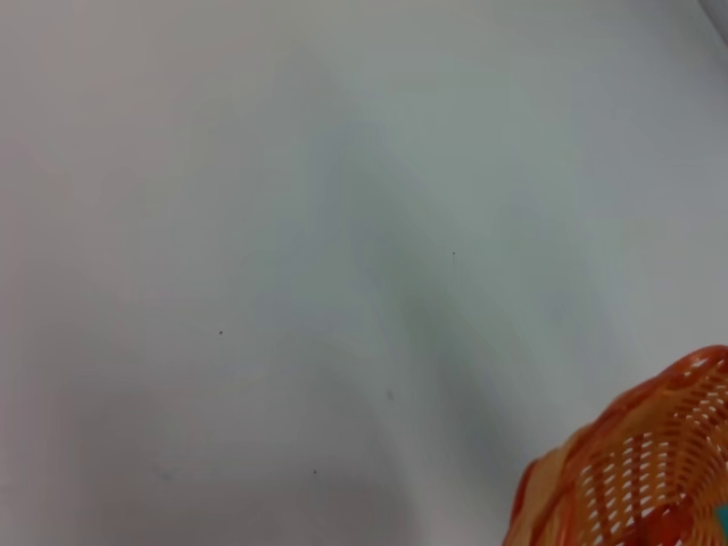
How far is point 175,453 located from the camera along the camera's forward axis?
29.2cm

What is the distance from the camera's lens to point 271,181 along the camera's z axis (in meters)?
0.342

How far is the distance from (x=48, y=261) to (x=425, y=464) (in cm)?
19.2

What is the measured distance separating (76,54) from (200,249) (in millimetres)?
106

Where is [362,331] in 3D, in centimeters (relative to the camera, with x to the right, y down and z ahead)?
(0.0, 2.5, 34.0)

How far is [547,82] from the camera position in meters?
0.434

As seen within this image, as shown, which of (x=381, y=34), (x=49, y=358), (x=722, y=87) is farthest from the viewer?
(x=722, y=87)

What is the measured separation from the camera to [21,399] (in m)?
0.274

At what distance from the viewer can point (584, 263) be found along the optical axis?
1.324ft

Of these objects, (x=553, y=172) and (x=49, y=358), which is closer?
(x=49, y=358)

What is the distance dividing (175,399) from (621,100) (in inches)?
13.39

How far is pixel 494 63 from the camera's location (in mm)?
420

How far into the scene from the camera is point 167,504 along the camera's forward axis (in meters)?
0.285

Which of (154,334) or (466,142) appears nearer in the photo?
(154,334)

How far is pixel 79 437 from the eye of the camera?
0.913ft

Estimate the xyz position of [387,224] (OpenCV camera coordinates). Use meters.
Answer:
(0.012, -0.029, 0.360)

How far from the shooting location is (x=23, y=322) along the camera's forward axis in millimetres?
282

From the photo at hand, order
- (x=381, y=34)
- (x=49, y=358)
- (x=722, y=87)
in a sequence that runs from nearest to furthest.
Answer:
1. (x=49, y=358)
2. (x=381, y=34)
3. (x=722, y=87)

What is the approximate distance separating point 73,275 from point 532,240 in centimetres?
24.0

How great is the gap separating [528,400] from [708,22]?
35.2 centimetres

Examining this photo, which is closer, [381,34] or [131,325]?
[131,325]

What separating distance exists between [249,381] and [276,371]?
1.3 cm

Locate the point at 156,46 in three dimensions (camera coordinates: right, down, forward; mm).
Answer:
(-100, -113, 339)
